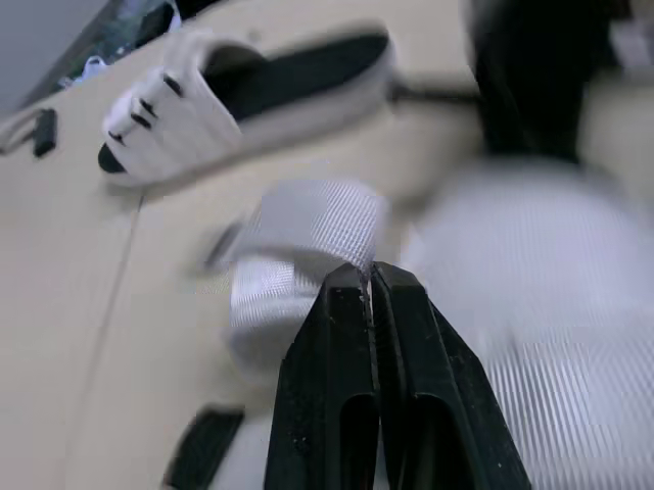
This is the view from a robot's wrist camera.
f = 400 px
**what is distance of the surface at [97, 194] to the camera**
34 cm

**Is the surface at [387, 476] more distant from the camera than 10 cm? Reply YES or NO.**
NO

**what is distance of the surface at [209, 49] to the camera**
27 cm

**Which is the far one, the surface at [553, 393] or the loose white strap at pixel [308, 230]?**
the loose white strap at pixel [308, 230]

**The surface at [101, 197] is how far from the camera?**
33 cm

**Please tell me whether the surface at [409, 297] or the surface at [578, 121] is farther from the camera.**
the surface at [578, 121]

